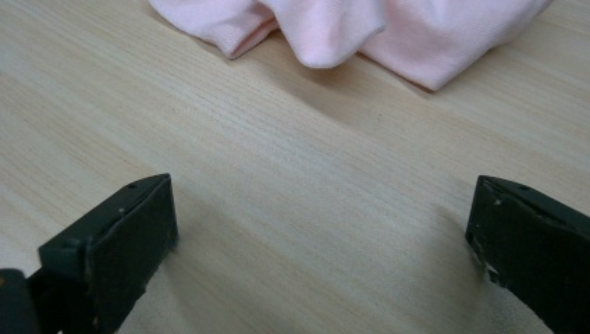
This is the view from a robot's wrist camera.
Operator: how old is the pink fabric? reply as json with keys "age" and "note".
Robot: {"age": null, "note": "can't tell the fabric's age from a photo"}
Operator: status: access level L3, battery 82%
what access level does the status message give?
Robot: level L3
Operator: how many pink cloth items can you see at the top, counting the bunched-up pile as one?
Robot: just one pile
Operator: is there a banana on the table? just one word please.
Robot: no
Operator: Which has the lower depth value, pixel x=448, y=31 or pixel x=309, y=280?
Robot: pixel x=309, y=280
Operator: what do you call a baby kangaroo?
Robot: a joey
